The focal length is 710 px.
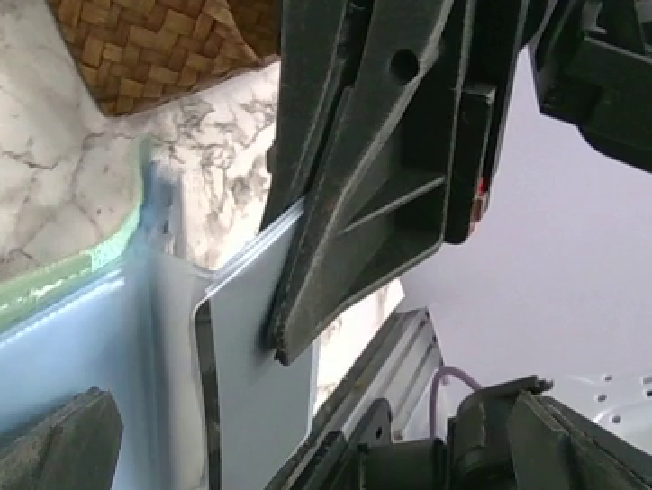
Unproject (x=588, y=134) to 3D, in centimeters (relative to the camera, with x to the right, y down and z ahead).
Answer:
(10.5, -4.4, 28.4)

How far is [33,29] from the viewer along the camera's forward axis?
30.8cm

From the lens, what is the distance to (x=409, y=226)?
22.7cm

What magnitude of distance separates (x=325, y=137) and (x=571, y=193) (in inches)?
22.38

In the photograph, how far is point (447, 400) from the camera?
0.78 m

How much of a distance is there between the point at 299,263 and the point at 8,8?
197 mm

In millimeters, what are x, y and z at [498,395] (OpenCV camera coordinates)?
(114, 99, 456)

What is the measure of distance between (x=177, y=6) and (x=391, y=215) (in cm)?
14.6

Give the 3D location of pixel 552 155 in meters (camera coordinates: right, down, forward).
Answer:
(0.223, -0.086, 0.701)

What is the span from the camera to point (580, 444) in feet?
0.35

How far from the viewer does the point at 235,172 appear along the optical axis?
44.8cm

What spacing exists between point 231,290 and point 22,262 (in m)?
0.14

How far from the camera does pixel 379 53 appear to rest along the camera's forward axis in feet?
0.62

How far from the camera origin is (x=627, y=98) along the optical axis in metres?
0.27

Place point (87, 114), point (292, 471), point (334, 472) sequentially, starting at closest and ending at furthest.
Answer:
point (87, 114)
point (292, 471)
point (334, 472)

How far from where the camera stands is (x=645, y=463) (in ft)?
0.32

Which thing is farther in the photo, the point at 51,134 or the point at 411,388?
the point at 411,388

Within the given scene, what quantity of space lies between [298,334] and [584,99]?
0.16 metres

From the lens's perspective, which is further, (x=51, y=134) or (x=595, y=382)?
(x=595, y=382)

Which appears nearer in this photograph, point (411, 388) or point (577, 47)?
point (577, 47)

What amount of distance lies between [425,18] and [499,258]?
1.902ft

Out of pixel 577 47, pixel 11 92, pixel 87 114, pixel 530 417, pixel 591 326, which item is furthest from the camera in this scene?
pixel 591 326

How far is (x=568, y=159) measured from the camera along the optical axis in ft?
2.29
